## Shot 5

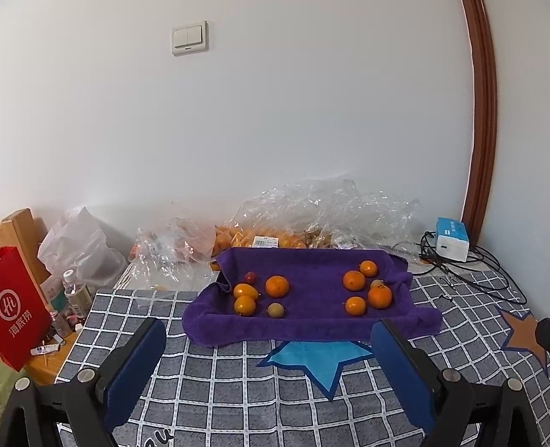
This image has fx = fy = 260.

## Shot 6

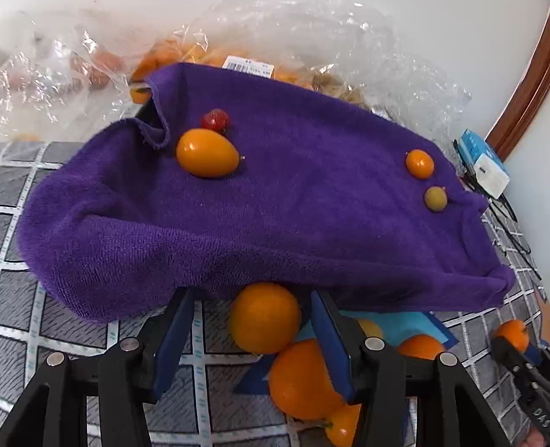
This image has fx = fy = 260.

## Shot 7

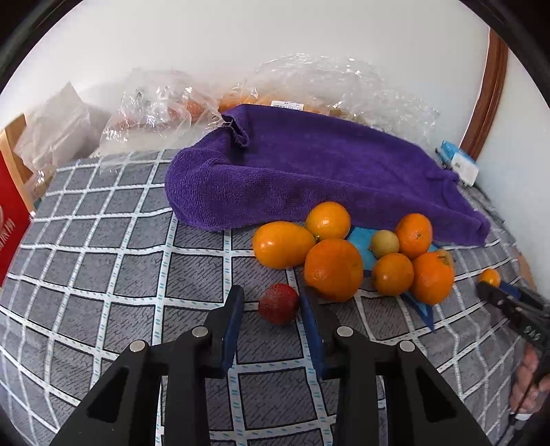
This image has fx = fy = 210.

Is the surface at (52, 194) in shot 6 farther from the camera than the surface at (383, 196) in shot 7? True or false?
false

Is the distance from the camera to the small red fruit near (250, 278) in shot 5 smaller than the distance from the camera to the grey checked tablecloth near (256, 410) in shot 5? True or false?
false

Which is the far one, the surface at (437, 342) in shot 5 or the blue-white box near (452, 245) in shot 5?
the blue-white box near (452, 245) in shot 5

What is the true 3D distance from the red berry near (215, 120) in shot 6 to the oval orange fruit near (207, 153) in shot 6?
about 5.3 cm

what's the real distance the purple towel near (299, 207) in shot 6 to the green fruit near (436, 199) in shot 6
about 15.8 cm

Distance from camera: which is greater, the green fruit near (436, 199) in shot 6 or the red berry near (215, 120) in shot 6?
the green fruit

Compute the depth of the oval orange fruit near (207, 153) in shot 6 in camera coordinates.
about 15.2 cm

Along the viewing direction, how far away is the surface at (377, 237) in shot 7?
about 15.5 cm

